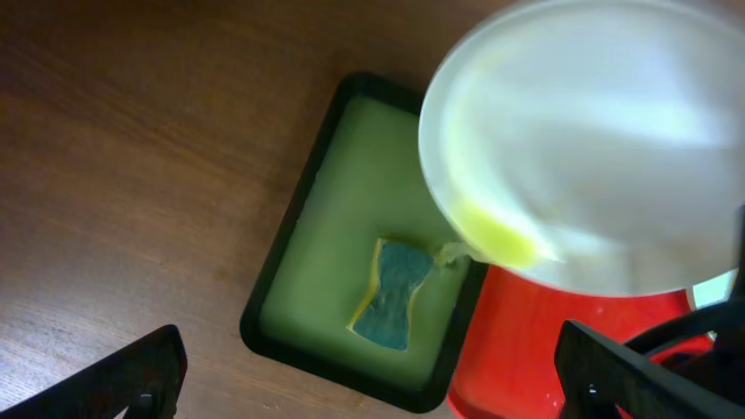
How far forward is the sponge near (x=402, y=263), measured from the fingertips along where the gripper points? 232 millimeters.
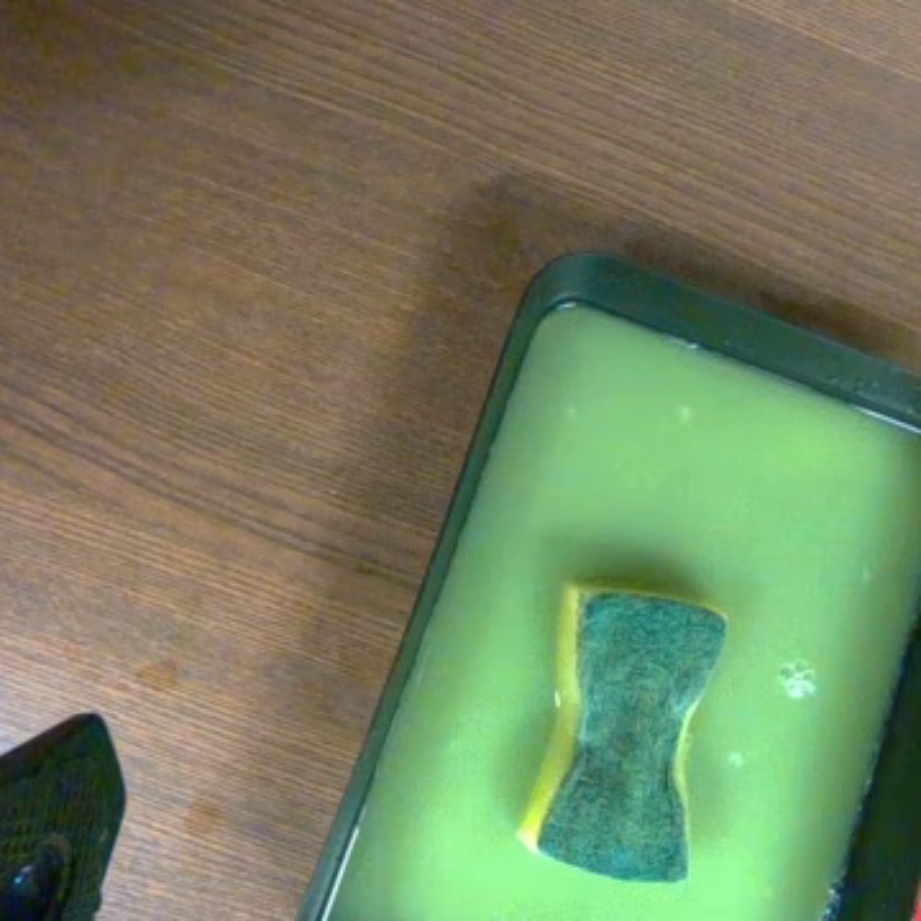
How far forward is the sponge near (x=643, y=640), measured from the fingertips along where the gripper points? 154 millimeters.
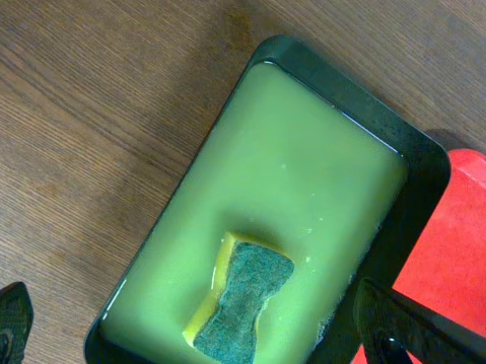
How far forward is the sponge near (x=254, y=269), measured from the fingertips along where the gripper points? 123 millimeters.
